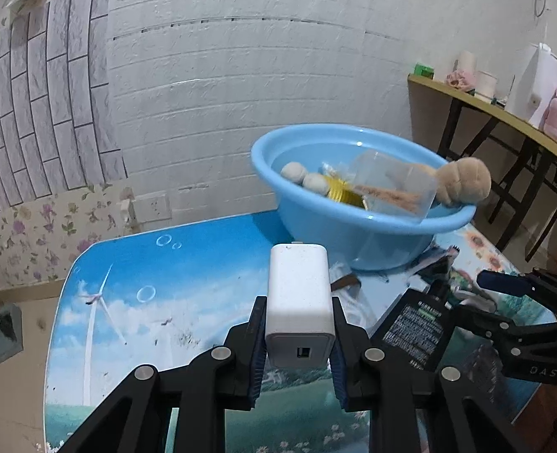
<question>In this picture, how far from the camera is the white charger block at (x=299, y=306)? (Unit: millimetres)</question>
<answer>The depth is 91 millimetres.</answer>
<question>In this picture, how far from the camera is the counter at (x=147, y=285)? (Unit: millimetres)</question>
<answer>The depth is 236 millimetres.</answer>
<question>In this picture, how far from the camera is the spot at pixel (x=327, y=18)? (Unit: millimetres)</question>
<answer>The depth is 514 millimetres.</answer>
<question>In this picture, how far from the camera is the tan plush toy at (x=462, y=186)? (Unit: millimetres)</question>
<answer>The depth is 186 millimetres.</answer>
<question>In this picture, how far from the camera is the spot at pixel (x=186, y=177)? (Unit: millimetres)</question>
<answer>The depth is 706 millimetres.</answer>
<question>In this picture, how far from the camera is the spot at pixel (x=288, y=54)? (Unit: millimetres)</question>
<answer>The depth is 566 millimetres.</answer>
